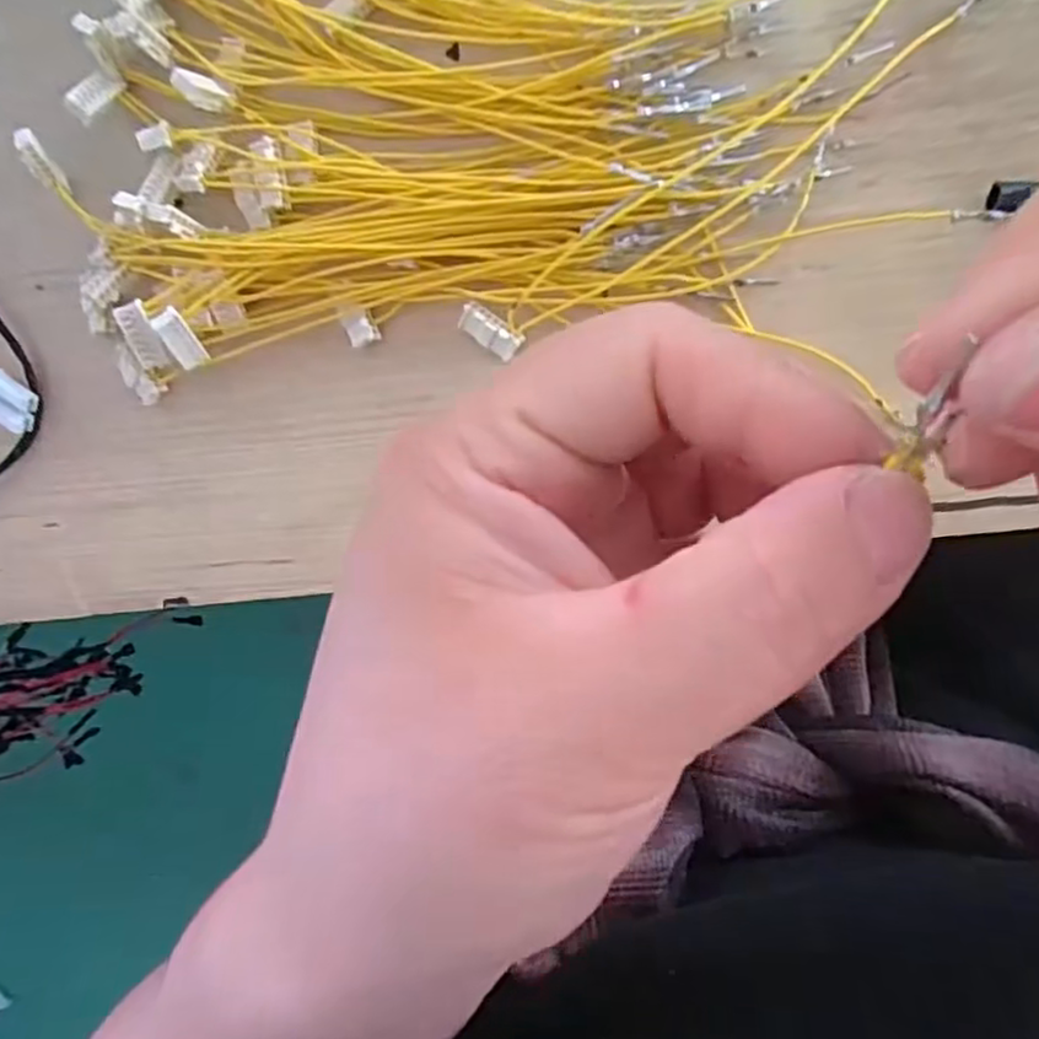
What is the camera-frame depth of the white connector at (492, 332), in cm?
23.3
